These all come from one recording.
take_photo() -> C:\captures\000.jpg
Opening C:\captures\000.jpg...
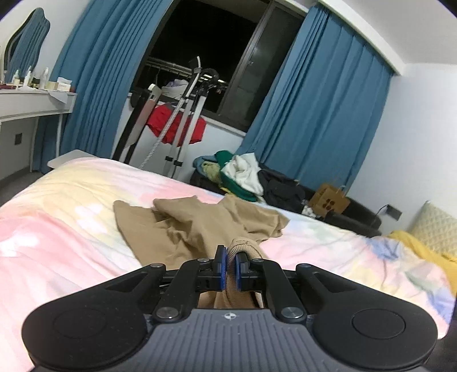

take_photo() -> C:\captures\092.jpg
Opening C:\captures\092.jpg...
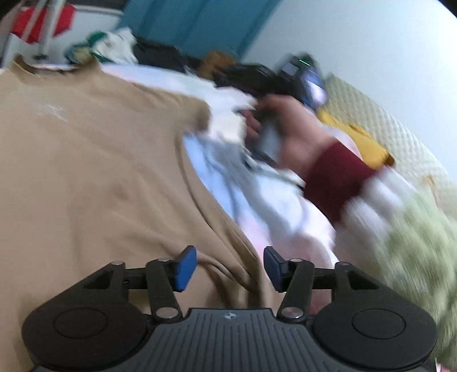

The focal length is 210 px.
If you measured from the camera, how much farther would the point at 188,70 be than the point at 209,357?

1.10m.

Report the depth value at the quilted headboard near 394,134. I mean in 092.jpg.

1.15m.

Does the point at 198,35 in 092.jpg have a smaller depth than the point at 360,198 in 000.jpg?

Yes.

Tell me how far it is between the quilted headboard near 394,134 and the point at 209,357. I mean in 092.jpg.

1.70m.

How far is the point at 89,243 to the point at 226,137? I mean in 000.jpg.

1.64m.

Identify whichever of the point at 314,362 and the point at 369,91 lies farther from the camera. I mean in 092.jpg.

The point at 369,91.

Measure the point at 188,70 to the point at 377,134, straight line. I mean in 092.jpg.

1.38m.

